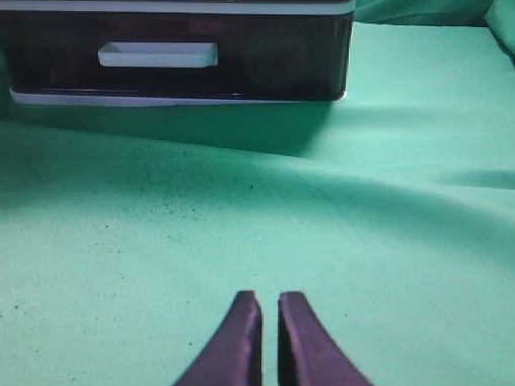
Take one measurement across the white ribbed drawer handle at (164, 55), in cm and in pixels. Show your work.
True size: about 9.3 cm
Opposite edges: (99, 55), (217, 55)
Size in pixels = 217 - 99 = 118 px
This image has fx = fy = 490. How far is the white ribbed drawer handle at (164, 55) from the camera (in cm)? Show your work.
Distance from the camera = focal length * true size / size in pixels = 490 * 9.3 / 118 = 38.6 cm
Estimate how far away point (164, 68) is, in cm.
42.4
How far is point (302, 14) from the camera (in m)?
0.389
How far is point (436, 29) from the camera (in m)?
0.582
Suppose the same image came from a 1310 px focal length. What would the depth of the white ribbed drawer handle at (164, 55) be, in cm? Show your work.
Distance from the camera = focal length * true size / size in pixels = 1310 * 9.3 / 118 = 103.2 cm
